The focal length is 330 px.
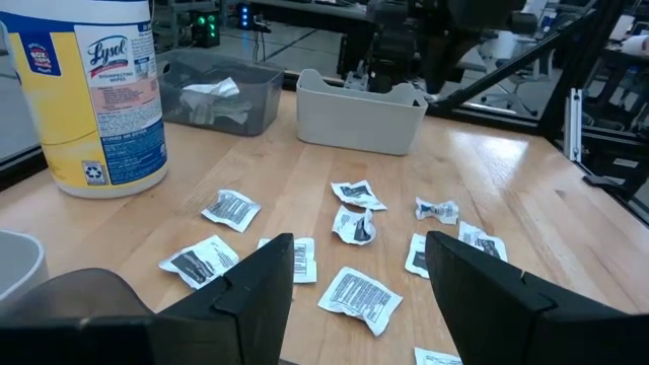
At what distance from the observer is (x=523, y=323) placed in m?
0.06

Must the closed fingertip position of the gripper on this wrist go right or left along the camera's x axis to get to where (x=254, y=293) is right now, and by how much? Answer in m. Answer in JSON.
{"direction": "left", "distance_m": 0.025}

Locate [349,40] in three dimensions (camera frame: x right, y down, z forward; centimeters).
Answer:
(6.6, -44.2, 99.0)

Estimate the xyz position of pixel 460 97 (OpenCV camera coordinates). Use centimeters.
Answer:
(28.0, -18.6, 68.7)

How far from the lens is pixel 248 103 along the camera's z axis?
1.548ft

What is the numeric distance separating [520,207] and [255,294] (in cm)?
44.3

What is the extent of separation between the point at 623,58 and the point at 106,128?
4489 millimetres

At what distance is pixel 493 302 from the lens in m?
0.07

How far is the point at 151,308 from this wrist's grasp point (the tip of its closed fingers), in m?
0.19

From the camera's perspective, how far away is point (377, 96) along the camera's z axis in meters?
0.56

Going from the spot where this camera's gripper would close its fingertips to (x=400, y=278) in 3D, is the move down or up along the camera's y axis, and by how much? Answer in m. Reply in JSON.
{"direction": "down", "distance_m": 0.062}

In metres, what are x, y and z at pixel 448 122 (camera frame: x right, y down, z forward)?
(0.253, -0.134, 0.684)

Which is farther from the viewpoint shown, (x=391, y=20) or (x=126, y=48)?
(x=391, y=20)

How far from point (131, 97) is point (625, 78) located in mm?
4734

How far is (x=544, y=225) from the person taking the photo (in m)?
0.39

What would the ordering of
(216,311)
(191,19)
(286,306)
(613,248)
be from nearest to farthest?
(216,311)
(286,306)
(613,248)
(191,19)

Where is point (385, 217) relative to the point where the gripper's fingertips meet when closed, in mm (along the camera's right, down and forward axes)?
(54, 16, 254)

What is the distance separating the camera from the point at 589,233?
1.286 feet

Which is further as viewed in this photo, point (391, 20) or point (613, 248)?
point (613, 248)

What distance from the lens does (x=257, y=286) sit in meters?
0.07

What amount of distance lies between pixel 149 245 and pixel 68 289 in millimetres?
144

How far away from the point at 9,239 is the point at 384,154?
1.397ft

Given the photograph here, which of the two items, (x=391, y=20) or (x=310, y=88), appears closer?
(x=391, y=20)

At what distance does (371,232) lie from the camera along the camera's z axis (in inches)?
13.01

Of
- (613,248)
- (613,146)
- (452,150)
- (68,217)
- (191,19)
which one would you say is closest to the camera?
(68,217)

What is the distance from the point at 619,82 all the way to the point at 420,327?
4.48 meters

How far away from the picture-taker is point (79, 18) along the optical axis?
9.48 inches
